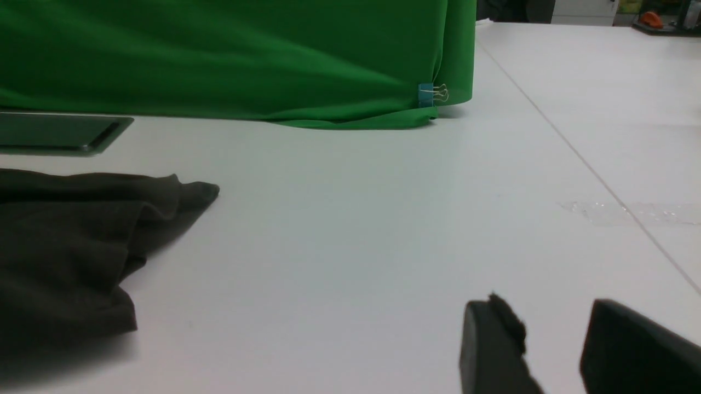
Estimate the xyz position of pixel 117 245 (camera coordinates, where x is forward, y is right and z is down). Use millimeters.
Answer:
(351, -171, 28)

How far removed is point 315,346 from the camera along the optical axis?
0.33 m

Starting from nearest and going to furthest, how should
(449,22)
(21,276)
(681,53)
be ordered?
(21,276) < (449,22) < (681,53)

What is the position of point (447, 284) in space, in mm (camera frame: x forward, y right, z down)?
(390, 68, 62)

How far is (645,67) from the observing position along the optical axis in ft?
3.07

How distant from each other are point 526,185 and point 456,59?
0.696 feet

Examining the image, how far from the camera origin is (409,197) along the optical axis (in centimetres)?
50.4

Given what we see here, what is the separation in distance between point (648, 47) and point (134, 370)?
3.828ft

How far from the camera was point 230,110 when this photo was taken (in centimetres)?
66.6

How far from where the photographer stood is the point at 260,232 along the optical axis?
0.44 m

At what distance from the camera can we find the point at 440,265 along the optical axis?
410mm

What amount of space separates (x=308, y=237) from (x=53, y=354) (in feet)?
0.67

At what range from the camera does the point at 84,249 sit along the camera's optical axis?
332 millimetres

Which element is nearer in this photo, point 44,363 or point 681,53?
point 44,363

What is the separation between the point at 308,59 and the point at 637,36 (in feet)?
2.98

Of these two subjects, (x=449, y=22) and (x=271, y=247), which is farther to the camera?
(x=449, y=22)

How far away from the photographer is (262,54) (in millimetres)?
630

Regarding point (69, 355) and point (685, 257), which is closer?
point (69, 355)

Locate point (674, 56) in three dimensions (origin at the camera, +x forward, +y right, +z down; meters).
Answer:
(1.014, 0.640, -0.305)

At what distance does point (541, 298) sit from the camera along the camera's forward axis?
0.38 meters

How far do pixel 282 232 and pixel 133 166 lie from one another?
217mm

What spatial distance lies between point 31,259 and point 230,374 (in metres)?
0.14

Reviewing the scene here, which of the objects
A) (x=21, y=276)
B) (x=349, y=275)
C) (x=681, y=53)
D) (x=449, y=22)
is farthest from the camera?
(x=681, y=53)
